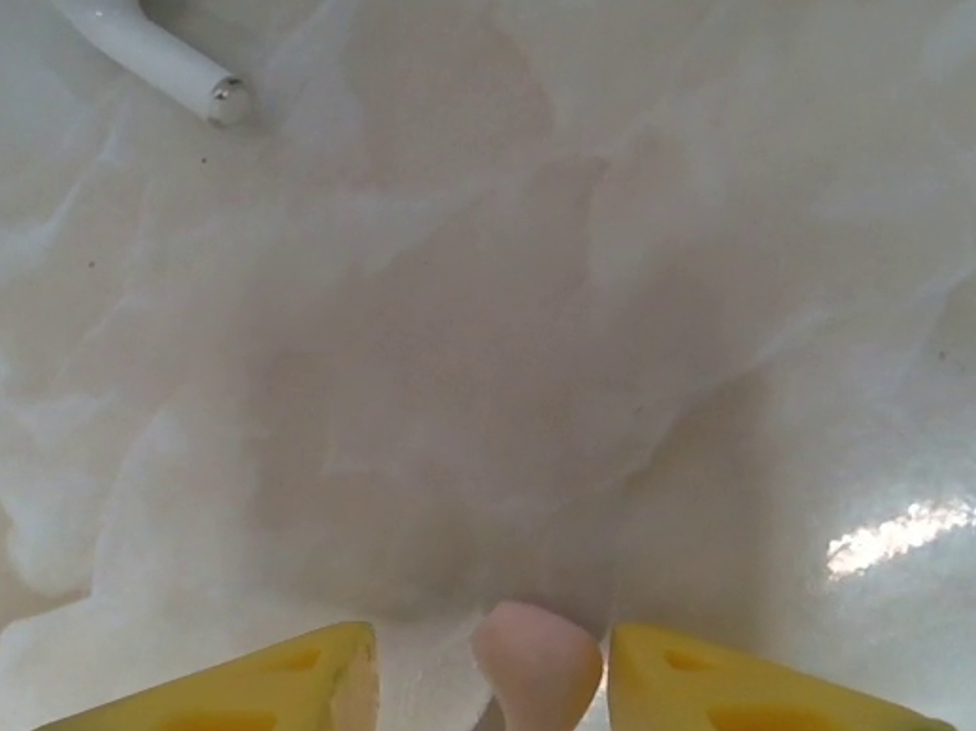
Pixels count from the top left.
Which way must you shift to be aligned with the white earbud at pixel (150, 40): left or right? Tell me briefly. Left, I think.
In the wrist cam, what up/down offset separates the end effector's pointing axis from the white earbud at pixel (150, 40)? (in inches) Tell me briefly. 2.8 in up.
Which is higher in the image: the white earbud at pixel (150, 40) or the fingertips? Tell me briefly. The white earbud at pixel (150, 40) is higher in the image.
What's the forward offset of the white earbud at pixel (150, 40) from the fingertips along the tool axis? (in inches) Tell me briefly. 1.0 in along the approach axis.
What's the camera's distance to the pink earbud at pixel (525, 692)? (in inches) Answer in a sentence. The depth is 3.6 in.
